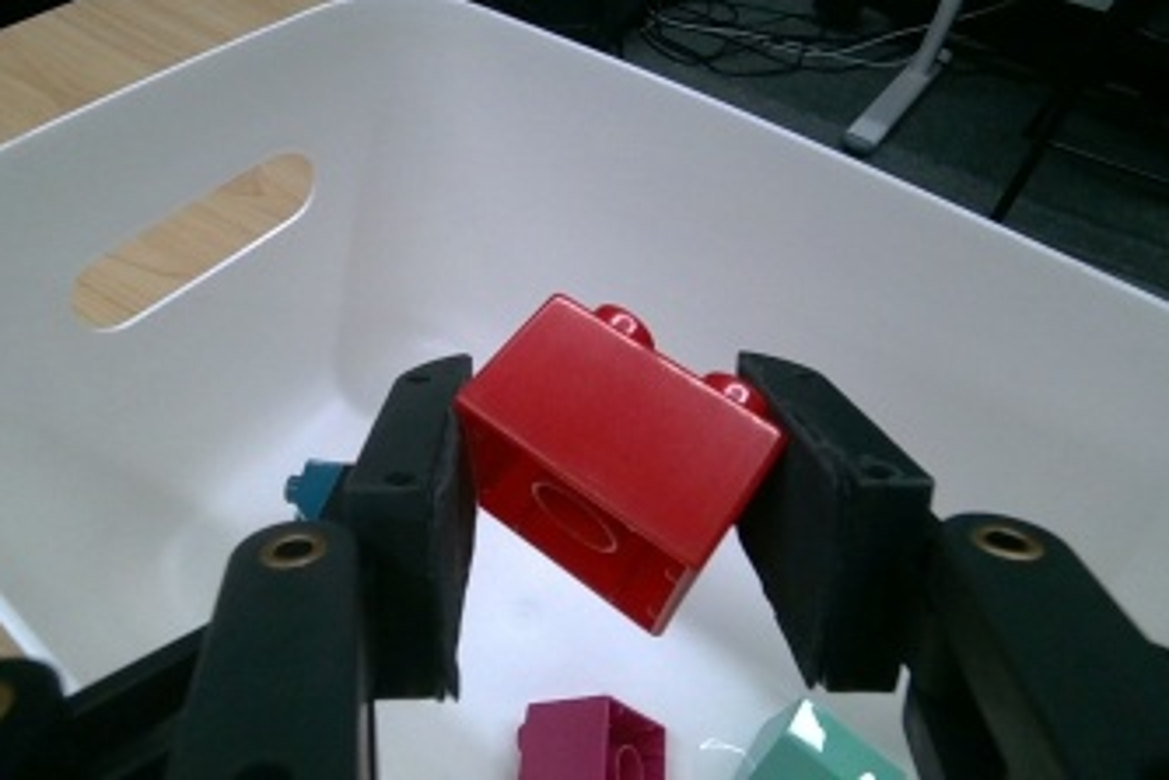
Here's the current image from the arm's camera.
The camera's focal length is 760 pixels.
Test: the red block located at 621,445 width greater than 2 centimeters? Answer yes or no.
Yes.
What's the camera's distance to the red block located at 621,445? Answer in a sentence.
From where the picture was taken, the red block located at 621,445 is about 8.6 centimeters away.
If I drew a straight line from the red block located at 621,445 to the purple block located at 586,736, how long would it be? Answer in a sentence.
Taking depth into account, the red block located at 621,445 and the purple block located at 586,736 are 14.2 centimeters apart.
